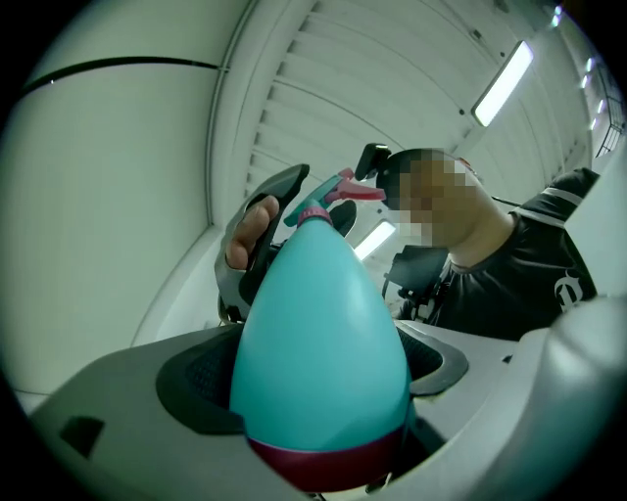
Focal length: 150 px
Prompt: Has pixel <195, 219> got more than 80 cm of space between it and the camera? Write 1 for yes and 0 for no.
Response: 1

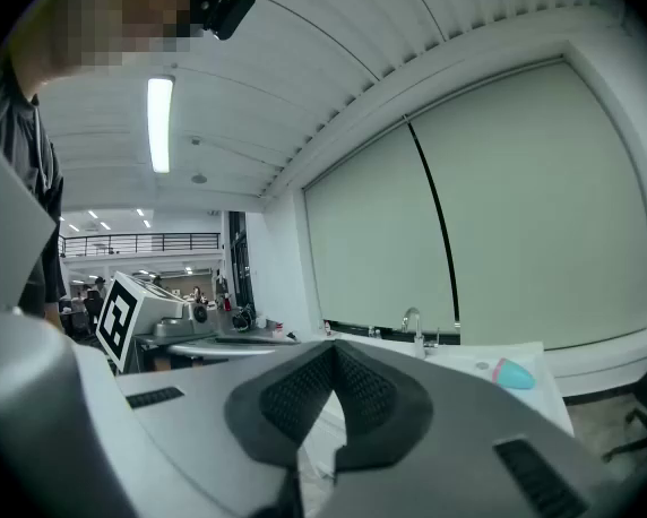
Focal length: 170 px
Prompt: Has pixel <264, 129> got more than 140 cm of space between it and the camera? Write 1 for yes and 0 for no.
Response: 1

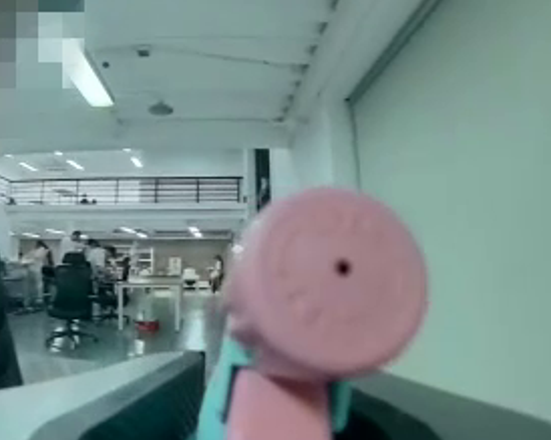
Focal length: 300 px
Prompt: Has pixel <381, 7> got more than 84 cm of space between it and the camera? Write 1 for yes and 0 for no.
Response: 1

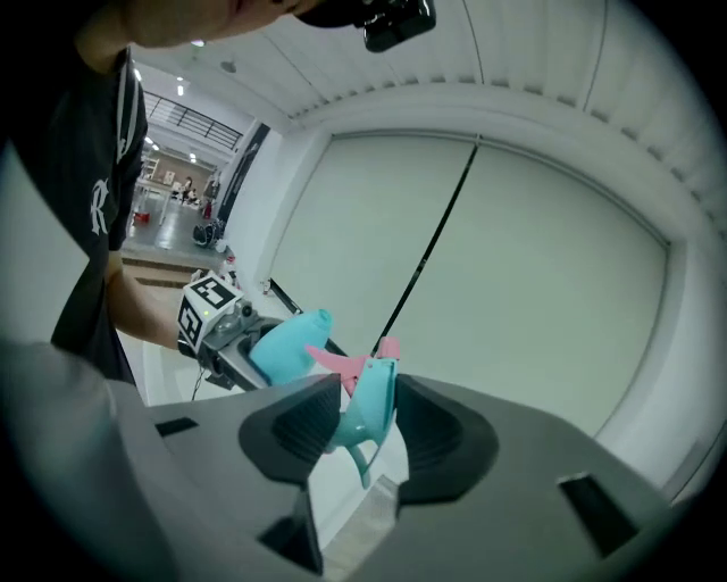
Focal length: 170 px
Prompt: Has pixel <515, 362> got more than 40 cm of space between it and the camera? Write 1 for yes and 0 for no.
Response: 1

